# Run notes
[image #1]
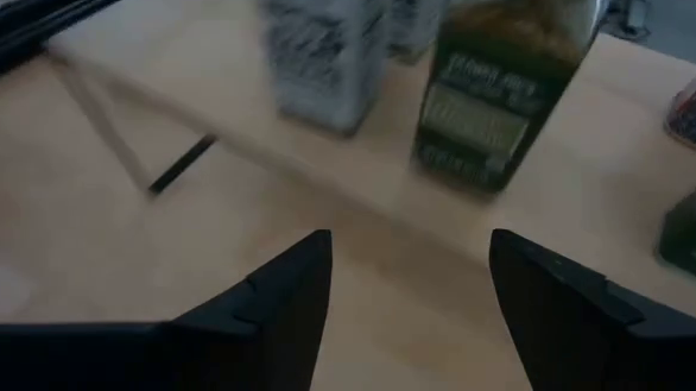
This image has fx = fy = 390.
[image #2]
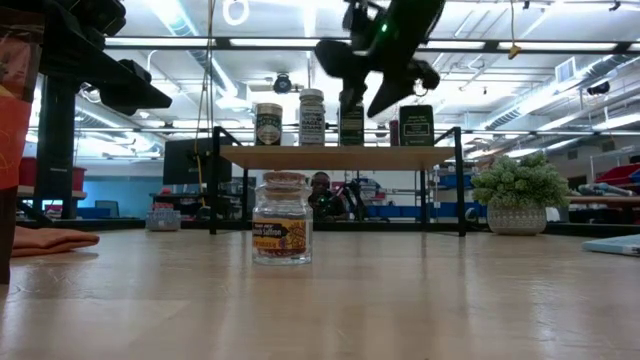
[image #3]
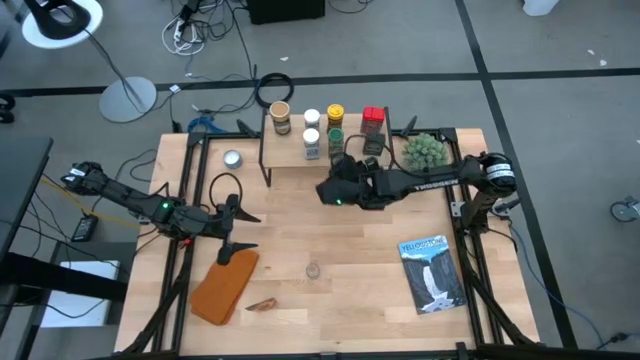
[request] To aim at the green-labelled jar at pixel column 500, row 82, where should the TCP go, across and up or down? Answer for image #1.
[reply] Right by 27 mm and up by 42 mm
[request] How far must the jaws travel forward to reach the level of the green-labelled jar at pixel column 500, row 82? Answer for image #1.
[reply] 22 mm
